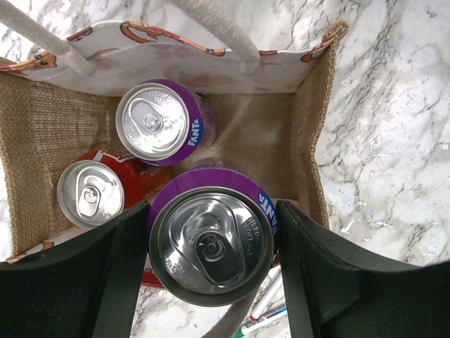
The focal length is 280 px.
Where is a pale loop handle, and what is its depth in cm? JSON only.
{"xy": [66, 51], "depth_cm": 15.6}
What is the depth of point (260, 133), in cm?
30.0
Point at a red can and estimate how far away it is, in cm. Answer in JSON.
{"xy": [107, 181], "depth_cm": 20.6}
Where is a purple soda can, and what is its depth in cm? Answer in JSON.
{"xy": [164, 121], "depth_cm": 19.5}
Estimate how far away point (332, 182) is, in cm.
30.1
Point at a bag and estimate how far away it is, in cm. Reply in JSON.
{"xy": [74, 126], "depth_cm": 23.4}
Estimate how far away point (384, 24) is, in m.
0.272
